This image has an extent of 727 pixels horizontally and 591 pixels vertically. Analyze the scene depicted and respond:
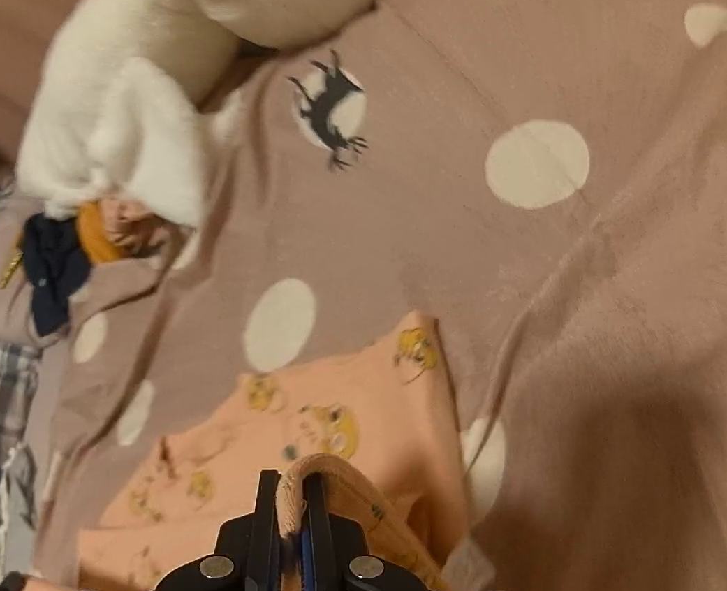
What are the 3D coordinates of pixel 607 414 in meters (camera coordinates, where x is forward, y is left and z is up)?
(0.148, -0.099, -0.042)

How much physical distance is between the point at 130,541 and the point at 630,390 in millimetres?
359

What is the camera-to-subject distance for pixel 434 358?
189 mm

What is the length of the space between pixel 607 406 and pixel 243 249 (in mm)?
296

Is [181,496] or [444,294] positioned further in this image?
[181,496]

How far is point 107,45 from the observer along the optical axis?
0.297m

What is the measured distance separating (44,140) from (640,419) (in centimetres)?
62.7

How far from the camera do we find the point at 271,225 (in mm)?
345

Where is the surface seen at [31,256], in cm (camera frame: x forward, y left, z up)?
(50.6, 48.5, 8.3)

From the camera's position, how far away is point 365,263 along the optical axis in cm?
26.8

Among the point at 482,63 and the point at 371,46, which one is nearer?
the point at 482,63

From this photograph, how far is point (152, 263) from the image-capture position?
399mm

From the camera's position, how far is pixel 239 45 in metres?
0.361

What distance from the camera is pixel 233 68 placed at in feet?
1.285

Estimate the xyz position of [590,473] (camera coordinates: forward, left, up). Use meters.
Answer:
(0.141, -0.091, -0.063)

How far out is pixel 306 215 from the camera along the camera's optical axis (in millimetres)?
325

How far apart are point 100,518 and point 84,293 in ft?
0.931

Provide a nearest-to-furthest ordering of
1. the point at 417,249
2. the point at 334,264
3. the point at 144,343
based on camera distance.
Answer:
the point at 417,249 < the point at 334,264 < the point at 144,343

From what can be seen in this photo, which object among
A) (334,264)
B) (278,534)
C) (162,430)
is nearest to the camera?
(278,534)

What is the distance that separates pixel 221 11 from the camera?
0.930ft

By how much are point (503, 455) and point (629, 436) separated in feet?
0.180

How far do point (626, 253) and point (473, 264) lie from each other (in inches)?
3.21

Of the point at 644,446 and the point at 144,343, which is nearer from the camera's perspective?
the point at 644,446
